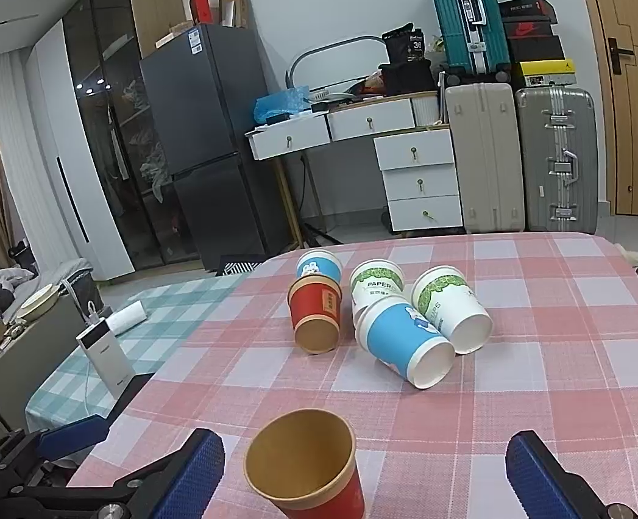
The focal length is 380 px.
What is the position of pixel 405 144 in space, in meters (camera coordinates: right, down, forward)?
(0.406, -0.577, 1.753)

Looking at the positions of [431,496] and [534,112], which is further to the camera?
[534,112]

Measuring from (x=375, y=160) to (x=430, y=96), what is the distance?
2.420ft

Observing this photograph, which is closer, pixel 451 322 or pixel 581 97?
pixel 451 322

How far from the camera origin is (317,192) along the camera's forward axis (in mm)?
2620

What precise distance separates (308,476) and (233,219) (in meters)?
2.166

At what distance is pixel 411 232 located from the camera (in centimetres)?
199.1

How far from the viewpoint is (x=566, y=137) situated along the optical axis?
4.629ft

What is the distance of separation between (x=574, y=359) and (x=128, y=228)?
328.0 centimetres

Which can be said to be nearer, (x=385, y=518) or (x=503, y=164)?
(x=385, y=518)

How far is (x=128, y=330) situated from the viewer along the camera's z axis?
3.202 feet

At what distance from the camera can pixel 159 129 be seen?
7.314ft

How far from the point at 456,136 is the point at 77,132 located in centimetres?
303.2

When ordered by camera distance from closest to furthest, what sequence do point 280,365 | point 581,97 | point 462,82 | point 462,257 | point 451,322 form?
point 451,322 < point 280,365 < point 462,257 < point 581,97 < point 462,82

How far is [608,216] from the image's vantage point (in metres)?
1.992

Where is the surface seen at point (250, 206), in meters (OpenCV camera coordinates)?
(-0.410, -0.326, 2.217)

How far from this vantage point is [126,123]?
8.248ft

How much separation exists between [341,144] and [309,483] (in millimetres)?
2352

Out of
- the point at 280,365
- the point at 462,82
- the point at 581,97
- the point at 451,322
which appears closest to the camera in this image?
the point at 451,322

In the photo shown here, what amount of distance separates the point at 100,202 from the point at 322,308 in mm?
3224

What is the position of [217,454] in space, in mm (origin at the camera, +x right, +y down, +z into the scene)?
(-34, 60, 105)

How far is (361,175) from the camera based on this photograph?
2468mm

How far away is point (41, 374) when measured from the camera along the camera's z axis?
92.5 centimetres
